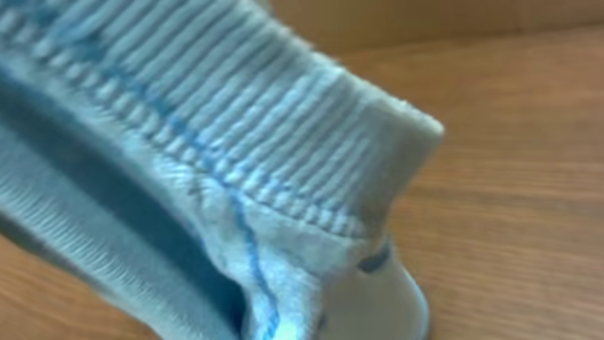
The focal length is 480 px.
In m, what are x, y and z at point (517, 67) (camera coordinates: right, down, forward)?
(0.164, -0.079, 0.379)

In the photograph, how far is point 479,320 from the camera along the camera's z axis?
0.270 metres

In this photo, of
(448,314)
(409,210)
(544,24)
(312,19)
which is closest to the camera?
(448,314)

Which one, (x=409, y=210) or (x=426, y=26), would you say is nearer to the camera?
(x=409, y=210)

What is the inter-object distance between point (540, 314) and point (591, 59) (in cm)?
20.1

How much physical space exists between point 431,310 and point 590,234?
0.096m

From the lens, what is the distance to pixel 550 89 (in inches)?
13.92

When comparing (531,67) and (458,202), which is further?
(531,67)

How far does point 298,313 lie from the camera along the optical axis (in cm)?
7.5

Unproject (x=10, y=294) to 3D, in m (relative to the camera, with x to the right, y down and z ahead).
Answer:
(-0.280, 0.120, 0.430)

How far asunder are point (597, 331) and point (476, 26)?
0.256m

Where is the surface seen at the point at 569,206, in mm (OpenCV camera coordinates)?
(154, 21, 294)

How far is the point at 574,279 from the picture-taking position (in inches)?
10.52

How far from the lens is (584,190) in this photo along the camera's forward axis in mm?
297

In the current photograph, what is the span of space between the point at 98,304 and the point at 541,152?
13.75 inches

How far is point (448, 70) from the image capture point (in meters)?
0.405

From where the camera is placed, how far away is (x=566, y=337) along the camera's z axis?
25.1 cm

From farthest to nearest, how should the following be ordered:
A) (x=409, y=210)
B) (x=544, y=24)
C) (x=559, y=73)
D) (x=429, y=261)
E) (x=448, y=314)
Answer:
1. (x=544, y=24)
2. (x=559, y=73)
3. (x=409, y=210)
4. (x=429, y=261)
5. (x=448, y=314)

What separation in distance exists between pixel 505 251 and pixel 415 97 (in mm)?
156

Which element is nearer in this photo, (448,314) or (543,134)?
(448,314)

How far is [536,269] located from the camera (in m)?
0.277

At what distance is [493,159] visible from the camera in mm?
334
